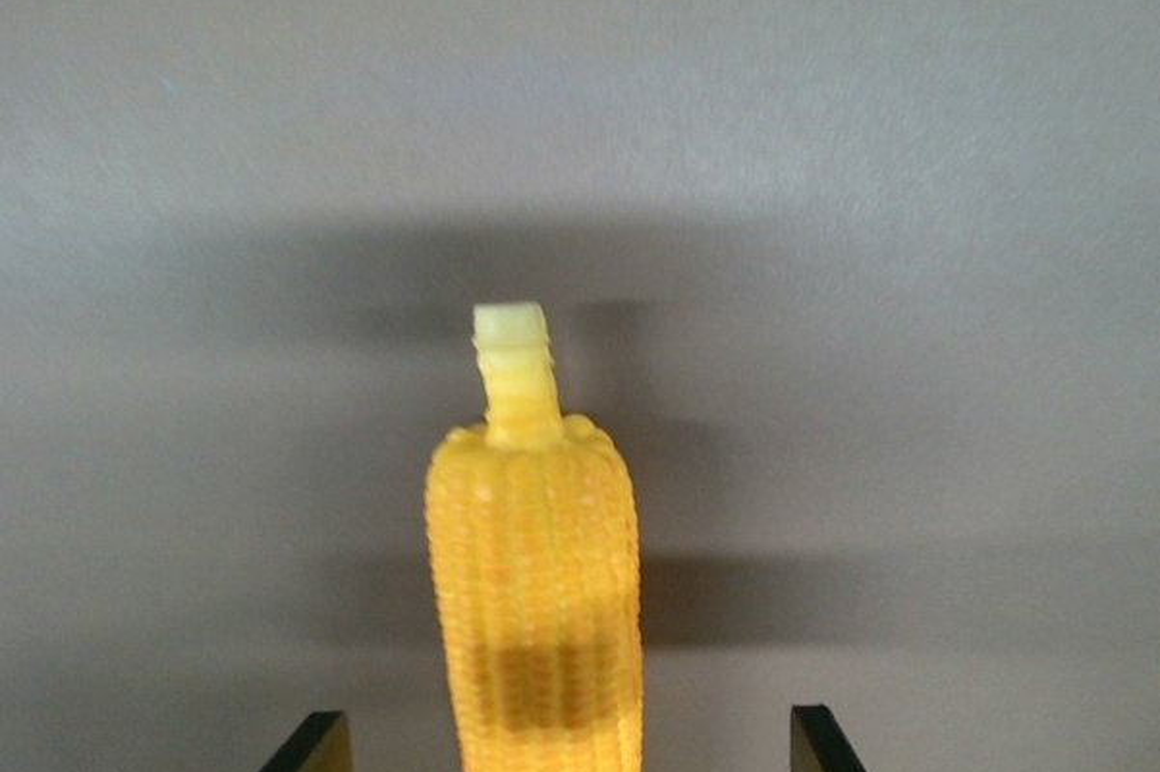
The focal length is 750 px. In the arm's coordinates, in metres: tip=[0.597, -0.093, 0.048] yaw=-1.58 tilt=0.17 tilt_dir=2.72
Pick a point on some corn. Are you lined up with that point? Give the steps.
Corn: at (529, 500)
Spot straight below the gripper: (580, 680)
Error right in the picture ~ -0.011 m
Error up in the picture ~ 0.044 m
Picture right, in the arm's axes = (cos(yaw), sin(yaw)) = (cos(-1.58), sin(-1.58)) = (-0.009, -1.000)
Picture up, in the arm's axes = (-sin(yaw), cos(yaw)) = (1.000, -0.009)
Move = error right * picture right + error up * picture up = -0.011 * (-0.009, -1.000) + 0.044 * (1.000, -0.009) = (0.044, 0.011) m
New position = tip + move = (0.597, -0.093) + (0.044, 0.011) = (0.641, -0.082) m
Length of the move = sqrt(0.044**2 + 0.011**2) = 0.045 m
Lined up (within 0.02 m)? 0.045 >= 0.02, so no
